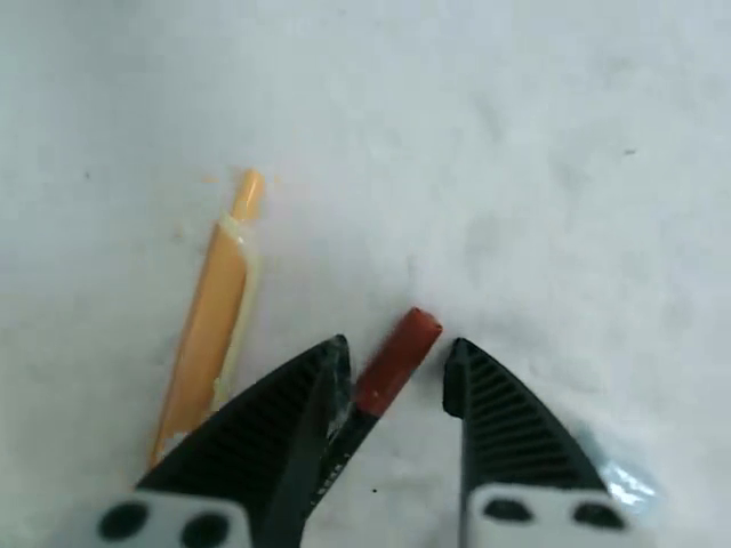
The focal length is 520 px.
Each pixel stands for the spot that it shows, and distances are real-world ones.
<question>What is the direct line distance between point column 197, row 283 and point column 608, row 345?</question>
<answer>approx. 111 millimeters</answer>
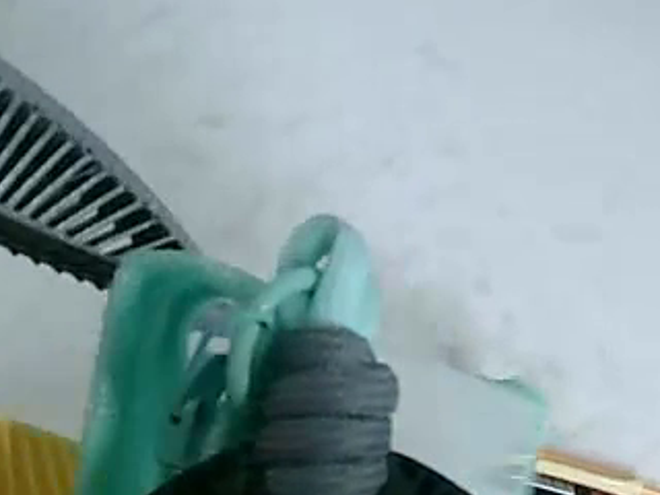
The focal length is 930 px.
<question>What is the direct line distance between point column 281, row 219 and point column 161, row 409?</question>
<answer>approx. 236 millimeters</answer>
